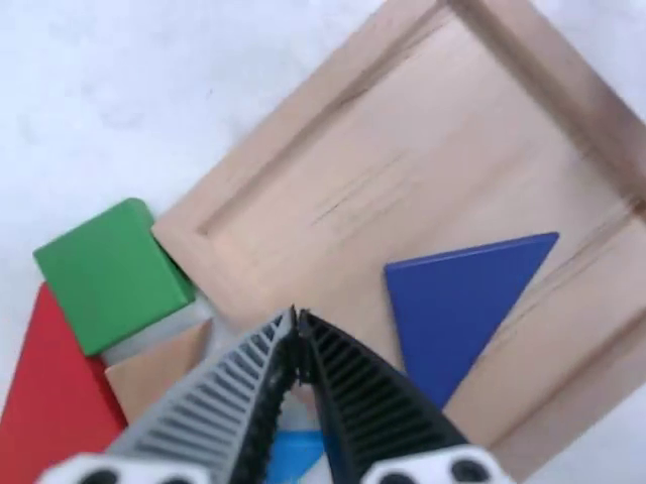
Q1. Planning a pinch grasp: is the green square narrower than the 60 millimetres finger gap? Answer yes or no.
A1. Yes.

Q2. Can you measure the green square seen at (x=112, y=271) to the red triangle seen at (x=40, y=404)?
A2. 46 millimetres.

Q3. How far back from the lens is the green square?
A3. 130 millimetres.

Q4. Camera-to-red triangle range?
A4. 134 millimetres.

